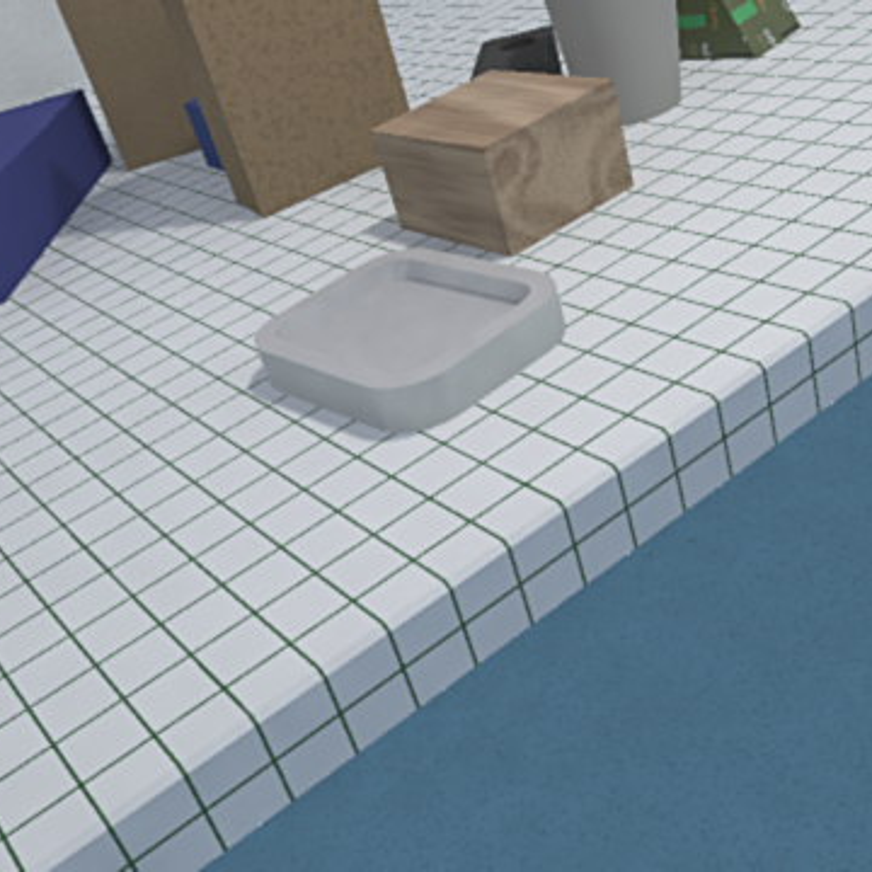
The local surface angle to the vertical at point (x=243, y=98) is 0°.
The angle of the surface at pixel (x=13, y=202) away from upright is 0°.
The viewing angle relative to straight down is 60°.
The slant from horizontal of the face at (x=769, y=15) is 63°.
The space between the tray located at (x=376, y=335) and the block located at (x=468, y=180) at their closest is 0.029 m.
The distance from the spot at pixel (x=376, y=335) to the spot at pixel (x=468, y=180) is 0.081 m.
